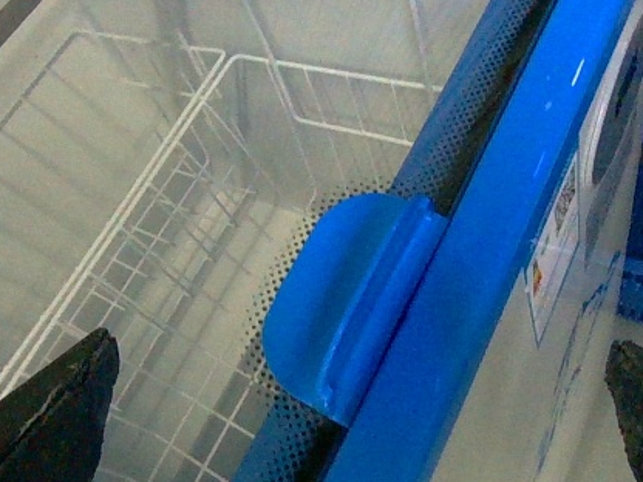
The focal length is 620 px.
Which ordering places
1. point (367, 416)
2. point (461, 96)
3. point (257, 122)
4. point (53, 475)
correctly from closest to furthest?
point (53, 475) → point (367, 416) → point (461, 96) → point (257, 122)

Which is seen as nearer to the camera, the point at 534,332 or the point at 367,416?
the point at 367,416

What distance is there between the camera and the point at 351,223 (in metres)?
0.203

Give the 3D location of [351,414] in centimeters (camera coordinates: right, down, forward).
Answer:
(0.9, 5.0, 18.1)

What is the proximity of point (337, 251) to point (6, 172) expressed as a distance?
0.484 metres

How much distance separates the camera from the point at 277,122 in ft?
1.783

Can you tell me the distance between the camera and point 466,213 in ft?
0.666

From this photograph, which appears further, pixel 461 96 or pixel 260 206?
pixel 260 206

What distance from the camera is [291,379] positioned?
0.182 m

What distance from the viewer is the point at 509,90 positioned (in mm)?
233

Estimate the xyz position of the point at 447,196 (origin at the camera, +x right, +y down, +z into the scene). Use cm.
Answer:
(4.4, -1.5, 21.5)

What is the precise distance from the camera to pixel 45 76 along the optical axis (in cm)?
57.1

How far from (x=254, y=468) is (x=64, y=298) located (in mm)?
275

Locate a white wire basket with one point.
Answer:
(166, 260)

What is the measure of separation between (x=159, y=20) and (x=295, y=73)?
0.140 meters

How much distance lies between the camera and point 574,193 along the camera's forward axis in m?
0.272

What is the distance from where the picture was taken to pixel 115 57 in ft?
2.011

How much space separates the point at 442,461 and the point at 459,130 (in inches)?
4.57
